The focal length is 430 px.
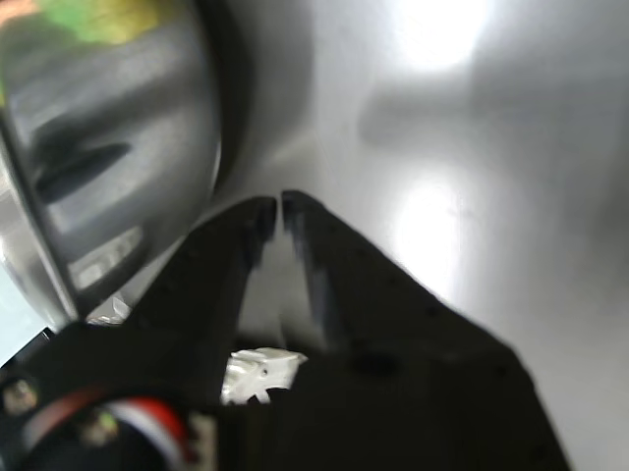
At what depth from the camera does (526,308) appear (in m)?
0.143

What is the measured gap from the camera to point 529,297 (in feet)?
0.459

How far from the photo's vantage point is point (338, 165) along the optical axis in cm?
15.9

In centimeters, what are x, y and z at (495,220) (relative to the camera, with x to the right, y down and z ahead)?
(6.5, -0.6, 13.2)

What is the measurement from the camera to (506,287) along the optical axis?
0.473 ft

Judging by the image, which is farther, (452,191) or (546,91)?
(452,191)

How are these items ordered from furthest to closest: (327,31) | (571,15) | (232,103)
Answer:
(232,103)
(327,31)
(571,15)

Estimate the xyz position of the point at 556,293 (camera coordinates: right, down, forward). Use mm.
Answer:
(93, 20, 131)

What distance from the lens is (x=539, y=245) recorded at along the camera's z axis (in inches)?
4.99

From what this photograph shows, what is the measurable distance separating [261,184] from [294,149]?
0.030m

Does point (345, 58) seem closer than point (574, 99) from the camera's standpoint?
No

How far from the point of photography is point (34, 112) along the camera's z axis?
90 millimetres

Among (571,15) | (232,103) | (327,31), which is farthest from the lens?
(232,103)

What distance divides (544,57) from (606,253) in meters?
0.068

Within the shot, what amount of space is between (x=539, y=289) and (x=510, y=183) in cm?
4.4

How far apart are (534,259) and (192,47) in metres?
0.143

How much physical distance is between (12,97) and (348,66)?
10.5 cm

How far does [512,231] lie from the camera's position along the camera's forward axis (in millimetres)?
130

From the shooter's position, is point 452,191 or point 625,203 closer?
point 625,203

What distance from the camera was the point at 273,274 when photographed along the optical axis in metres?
0.224

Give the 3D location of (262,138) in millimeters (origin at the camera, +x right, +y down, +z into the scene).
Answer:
(-17, -42, 174)

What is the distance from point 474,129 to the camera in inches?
4.68
